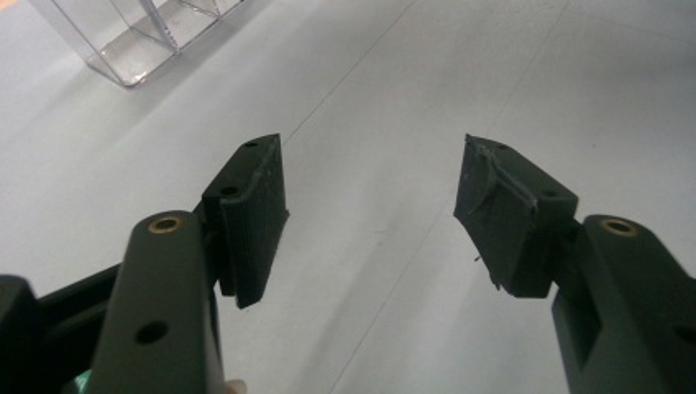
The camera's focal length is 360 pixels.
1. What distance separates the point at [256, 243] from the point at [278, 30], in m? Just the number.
0.213
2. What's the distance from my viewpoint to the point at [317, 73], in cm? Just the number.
22.4
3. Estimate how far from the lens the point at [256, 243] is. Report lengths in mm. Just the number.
82
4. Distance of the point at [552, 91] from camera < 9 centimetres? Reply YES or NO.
NO
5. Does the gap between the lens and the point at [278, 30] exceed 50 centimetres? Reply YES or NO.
NO
